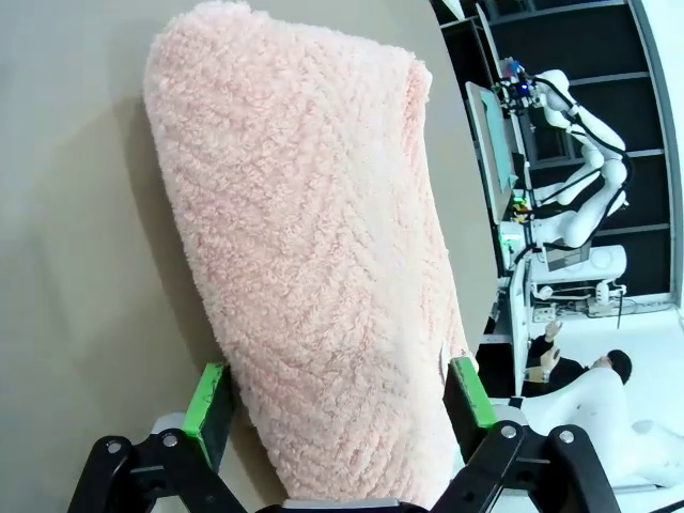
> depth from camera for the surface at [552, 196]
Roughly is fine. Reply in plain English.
Looking through the camera, the surface at [552, 196] is about 203 cm away.
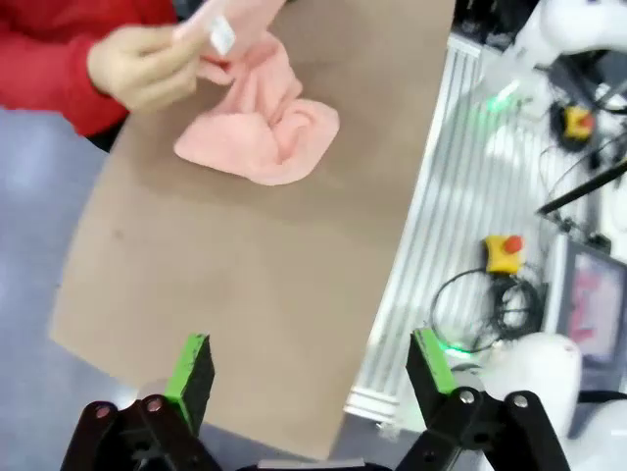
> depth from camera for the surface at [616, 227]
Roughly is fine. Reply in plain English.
Looking through the camera, the surface at [616, 227] is about 74 cm away.
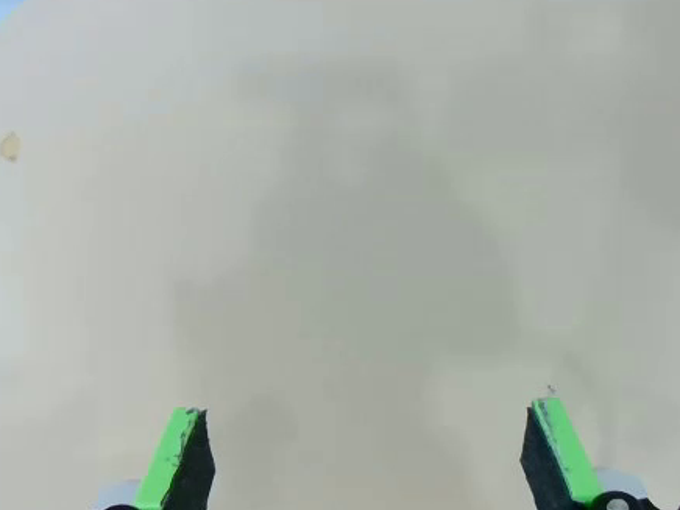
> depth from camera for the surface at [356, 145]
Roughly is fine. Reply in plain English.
Looking through the camera, the surface at [356, 145] is about 27 cm away.
